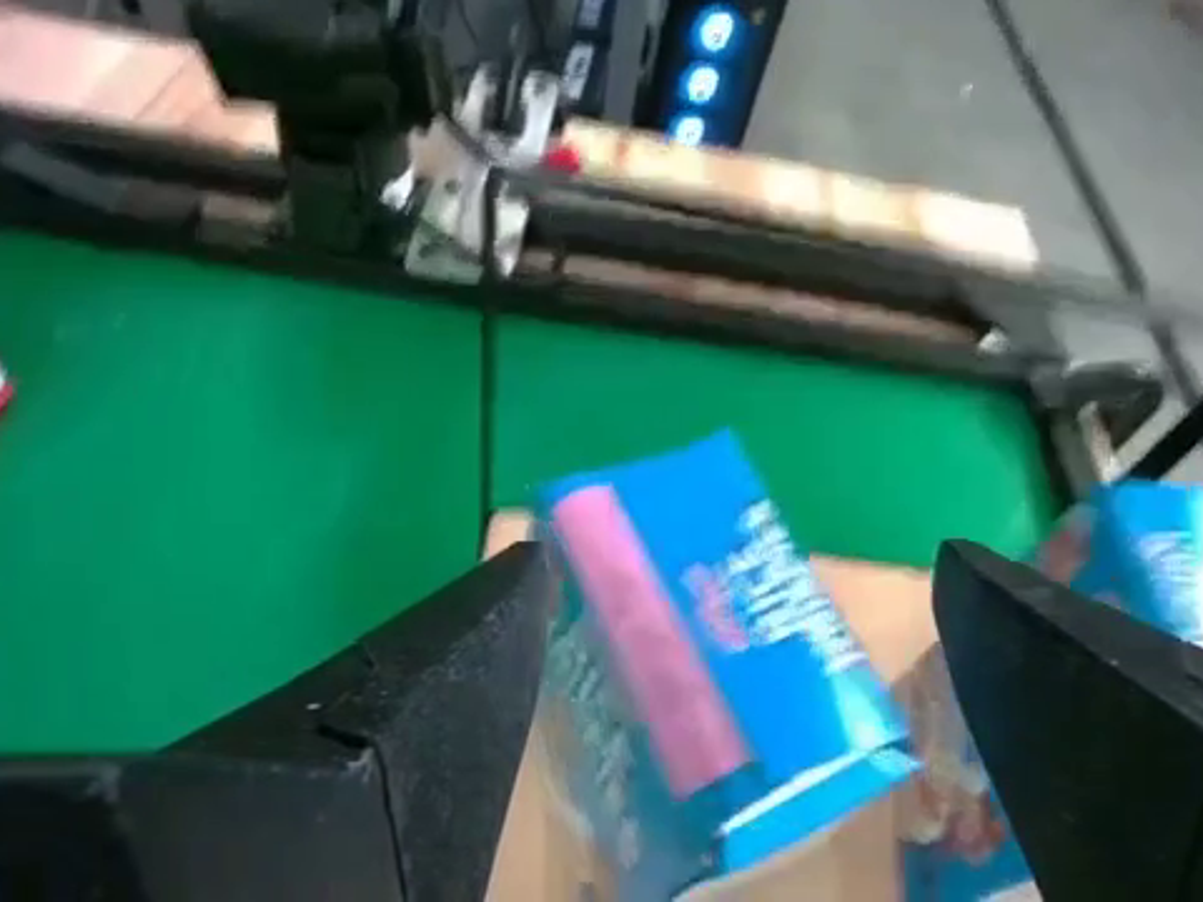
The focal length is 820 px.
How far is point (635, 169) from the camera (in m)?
0.505
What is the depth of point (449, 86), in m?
0.349
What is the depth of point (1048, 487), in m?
0.403
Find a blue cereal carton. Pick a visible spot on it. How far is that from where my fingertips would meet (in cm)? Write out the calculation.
Where the fingertips would meet: at (764, 586), depth ≈ 10.9 cm
Blue cereal carton: at (725, 722), depth ≈ 12.2 cm
Forward = object depth - fingertip depth = 12.2 - 10.9 = 1.3 cm
Right of the fingertips ≈ -0.4 cm
Down from the fingertips ≈ 2.3 cm
Straight-line distance = sqrt(forward^2 + right^2 + down^2) = sqrt(1.3^2 + (-0.4)^2 + 2.3^2) = 2.7 cm
